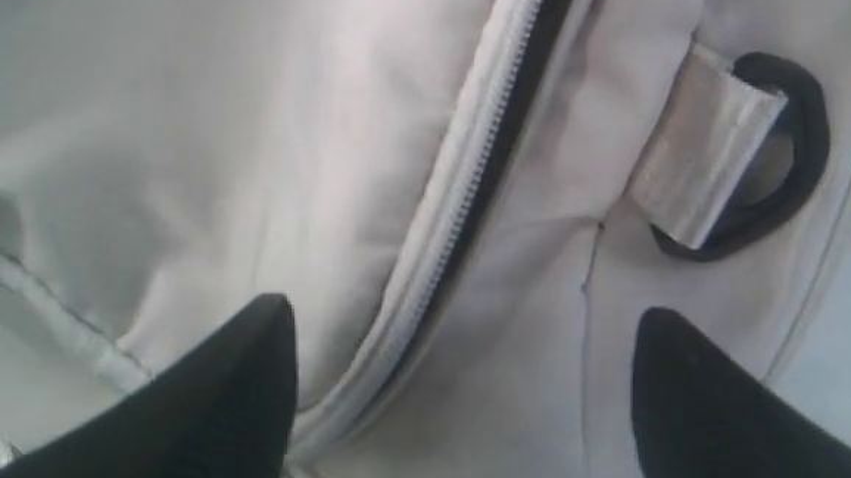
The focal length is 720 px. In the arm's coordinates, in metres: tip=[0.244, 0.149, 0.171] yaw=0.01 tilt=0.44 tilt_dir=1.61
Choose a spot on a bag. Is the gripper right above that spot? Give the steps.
Bag: at (489, 100)
Spot straight below the gripper: (464, 327)
Gap right in the image ≈ 0.003 m
Gap up in the image ≈ 0.046 m
Image right, in the arm's axes = (cos(yaw), sin(yaw)) = (cos(0.01), sin(0.01)) = (1.000, 0.010)
Image up, in the arm's axes = (-sin(yaw), cos(yaw)) = (-0.010, 1.000)
Move = gap right × image right + gap up × image up = 0.003 × (1.000, 0.010) + 0.046 × (-0.010, 1.000) = (0.003, 0.046) m
Goal = tip + move = (0.244, 0.149) + (0.003, 0.046) = (0.247, 0.195) m
Length of the move = √(0.003² + 0.046²) = 0.046 m
Lined up (within 0.02 m)? 0.046 ≥ 0.02, so no
